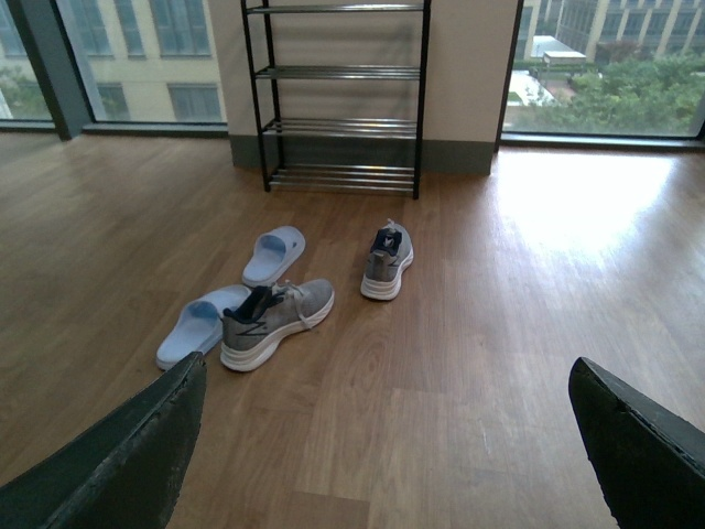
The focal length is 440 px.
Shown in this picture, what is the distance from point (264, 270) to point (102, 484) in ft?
3.27

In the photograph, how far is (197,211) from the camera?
1384mm

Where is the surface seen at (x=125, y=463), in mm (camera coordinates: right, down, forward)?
(-36, 31, 69)

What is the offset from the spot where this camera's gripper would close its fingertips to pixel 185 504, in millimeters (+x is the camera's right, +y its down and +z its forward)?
(-238, 301, 499)

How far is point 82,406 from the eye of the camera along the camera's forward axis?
2.420 feet

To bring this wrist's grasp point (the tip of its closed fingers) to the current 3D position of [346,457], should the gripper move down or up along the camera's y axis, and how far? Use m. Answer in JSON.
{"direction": "down", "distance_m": 0.258}

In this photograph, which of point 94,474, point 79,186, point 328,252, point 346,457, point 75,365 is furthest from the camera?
point 79,186

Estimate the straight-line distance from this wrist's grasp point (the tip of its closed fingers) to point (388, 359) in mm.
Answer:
733

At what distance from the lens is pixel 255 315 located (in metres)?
0.82

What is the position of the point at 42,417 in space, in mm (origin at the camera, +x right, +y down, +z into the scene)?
(-514, 244, 719)

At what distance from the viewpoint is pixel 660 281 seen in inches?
40.38

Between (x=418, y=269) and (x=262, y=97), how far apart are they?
911 millimetres

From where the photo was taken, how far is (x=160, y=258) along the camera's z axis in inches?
44.77

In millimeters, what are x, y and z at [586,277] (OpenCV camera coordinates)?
(559, 18, 1044)

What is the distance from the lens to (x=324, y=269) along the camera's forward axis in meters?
1.09

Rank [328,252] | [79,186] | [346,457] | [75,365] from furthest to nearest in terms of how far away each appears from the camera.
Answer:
[79,186], [328,252], [75,365], [346,457]

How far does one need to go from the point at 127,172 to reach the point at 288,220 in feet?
2.62

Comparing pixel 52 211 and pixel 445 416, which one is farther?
pixel 52 211

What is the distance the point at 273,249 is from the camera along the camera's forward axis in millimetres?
1118

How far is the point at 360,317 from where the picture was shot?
36.17 inches

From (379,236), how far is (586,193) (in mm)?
849

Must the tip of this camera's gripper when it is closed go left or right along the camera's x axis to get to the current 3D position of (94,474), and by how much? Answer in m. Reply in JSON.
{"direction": "left", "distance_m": 0.046}

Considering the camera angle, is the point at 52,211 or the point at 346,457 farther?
the point at 52,211

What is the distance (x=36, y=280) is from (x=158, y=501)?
121.7 centimetres

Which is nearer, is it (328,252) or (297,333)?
(297,333)

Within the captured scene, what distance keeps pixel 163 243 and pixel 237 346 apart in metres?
0.56

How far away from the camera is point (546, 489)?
0.61 metres
